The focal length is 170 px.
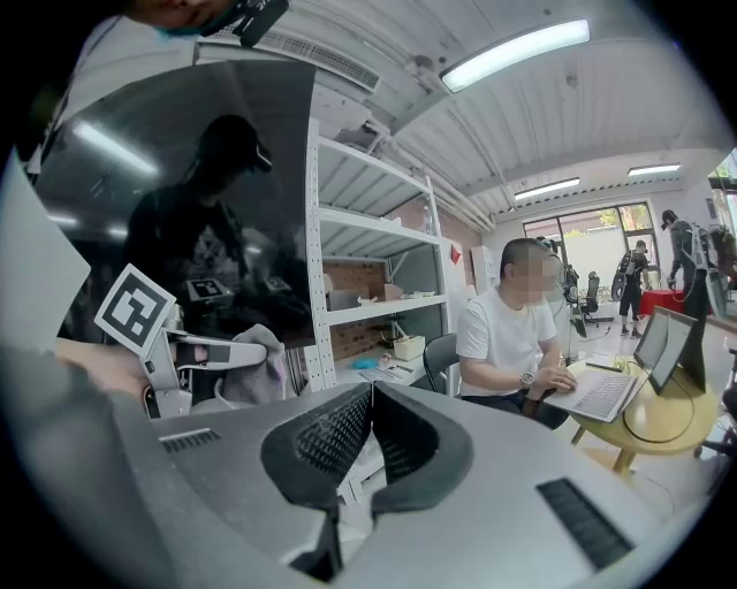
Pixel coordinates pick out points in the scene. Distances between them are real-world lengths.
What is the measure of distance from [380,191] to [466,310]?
3.602 feet

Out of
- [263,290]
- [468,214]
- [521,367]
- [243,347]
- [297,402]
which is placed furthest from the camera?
[468,214]

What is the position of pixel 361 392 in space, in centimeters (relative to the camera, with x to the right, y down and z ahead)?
(-0.6, 5.5, 9.2)

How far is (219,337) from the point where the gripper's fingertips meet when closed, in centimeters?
24.3

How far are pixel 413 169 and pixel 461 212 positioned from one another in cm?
182.8

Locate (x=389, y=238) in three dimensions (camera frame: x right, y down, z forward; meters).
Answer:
(0.118, -0.395, 1.129)

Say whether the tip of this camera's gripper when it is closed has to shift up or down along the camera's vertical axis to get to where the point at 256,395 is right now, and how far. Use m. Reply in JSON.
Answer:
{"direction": "down", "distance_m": 0.075}

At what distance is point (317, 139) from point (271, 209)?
2.617 feet

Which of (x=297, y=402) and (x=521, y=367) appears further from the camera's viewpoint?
(x=521, y=367)

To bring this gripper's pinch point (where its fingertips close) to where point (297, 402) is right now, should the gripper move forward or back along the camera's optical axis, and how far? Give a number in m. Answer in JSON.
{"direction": "back", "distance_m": 0.031}

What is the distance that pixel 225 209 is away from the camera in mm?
205

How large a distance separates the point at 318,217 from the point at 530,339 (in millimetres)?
1046

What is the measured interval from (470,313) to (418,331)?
3.099 feet

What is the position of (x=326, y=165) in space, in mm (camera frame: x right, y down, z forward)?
(-276, -799, 879)

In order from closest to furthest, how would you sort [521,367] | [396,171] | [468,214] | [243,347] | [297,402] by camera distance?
[297,402]
[243,347]
[521,367]
[396,171]
[468,214]

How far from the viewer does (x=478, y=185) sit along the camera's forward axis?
2.61 meters

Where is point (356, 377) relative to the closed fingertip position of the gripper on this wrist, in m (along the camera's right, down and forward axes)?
(-0.090, 0.439, 0.892)

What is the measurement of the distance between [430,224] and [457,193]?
1.88 meters

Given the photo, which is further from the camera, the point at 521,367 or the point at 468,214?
the point at 468,214

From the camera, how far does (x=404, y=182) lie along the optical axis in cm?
111.6

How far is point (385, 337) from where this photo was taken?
169.5 cm

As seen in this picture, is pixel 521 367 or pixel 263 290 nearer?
pixel 263 290

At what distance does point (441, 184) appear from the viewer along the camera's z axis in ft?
6.97

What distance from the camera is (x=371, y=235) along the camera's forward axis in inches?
40.47

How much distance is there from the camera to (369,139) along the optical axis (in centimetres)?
150.2

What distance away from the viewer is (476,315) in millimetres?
624

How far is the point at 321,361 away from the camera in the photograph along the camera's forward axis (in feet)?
2.07
